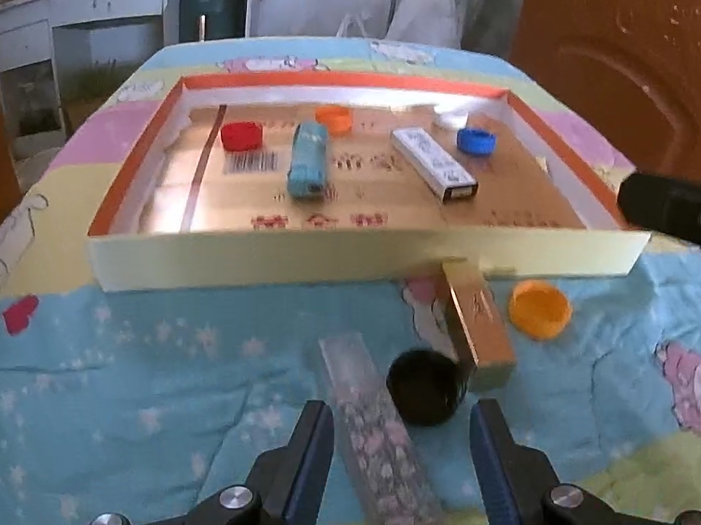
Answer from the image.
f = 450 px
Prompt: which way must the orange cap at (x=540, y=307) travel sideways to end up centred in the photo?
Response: Left

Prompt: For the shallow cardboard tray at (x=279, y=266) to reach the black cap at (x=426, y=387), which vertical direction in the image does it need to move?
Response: Down

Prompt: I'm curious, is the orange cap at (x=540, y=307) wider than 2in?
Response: No

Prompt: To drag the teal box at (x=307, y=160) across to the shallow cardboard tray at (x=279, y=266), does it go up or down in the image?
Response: Down

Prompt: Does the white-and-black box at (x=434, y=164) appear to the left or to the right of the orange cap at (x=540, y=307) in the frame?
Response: Left

